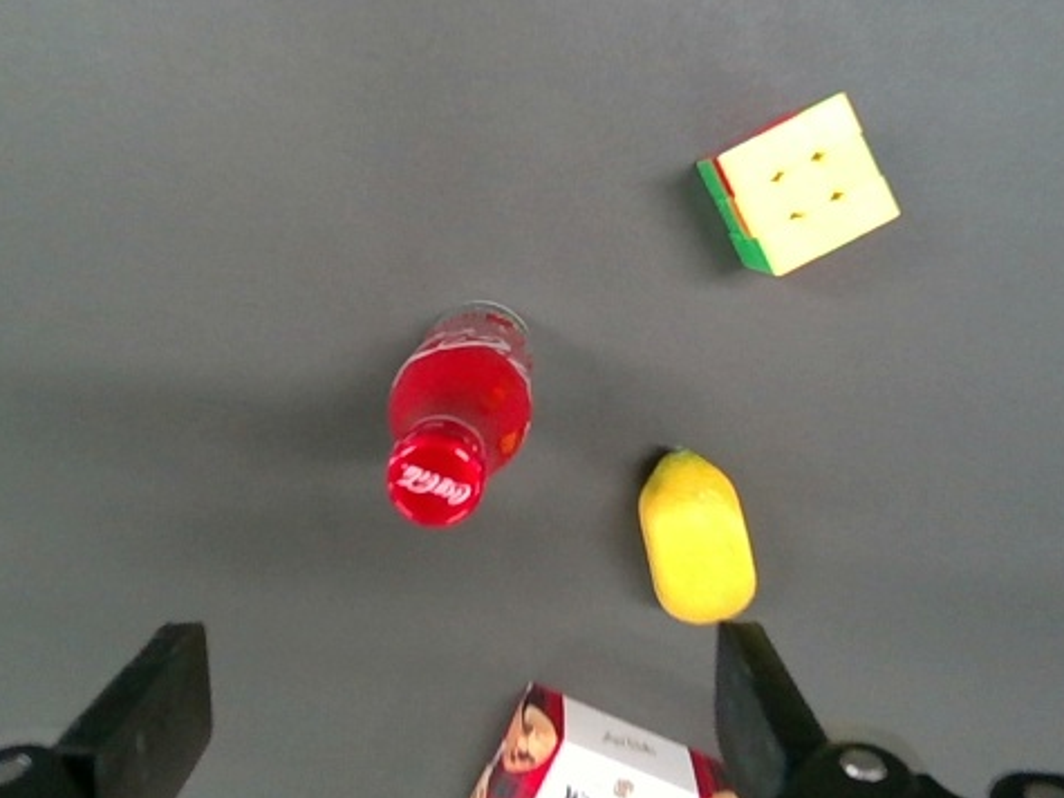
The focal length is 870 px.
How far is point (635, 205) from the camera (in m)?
0.414
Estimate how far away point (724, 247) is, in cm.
41.7
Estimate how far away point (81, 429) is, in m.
0.439
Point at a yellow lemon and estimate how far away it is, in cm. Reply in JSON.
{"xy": [688, 507], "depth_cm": 39.3}
